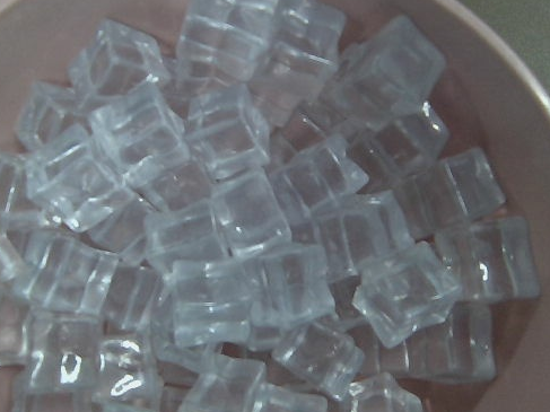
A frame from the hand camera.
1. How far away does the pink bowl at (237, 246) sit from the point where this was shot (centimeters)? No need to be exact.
17 cm
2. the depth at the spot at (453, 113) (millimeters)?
162 mm
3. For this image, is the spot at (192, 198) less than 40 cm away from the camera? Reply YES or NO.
YES
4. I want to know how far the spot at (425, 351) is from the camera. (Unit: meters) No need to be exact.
0.17 m
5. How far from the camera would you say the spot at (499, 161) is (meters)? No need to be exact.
0.16 m
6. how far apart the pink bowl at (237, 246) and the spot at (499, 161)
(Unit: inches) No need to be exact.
3 in
